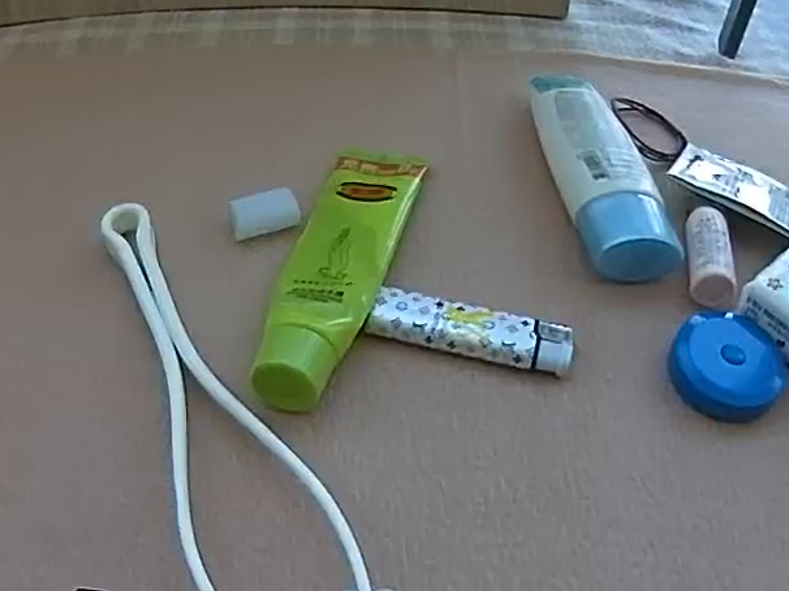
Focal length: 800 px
Across the image, toward the green tube, which way does the blue round tape measure need to go? Left or right?
1. left
2. right
1.
which direction does the small white cap at 272,211 have to move sideways to be centered in the pic?
1. left
2. right
2.
Which way in the image, up or down, should the robot move the blue round tape measure to put it at the green tube?
1. up
2. down
1.
In screen terms, is the small white cap at 272,211 up or down from the blue round tape measure?
1. down
2. up
2.
Does the blue round tape measure measure under 3 cm across?
1. No
2. Yes
1.
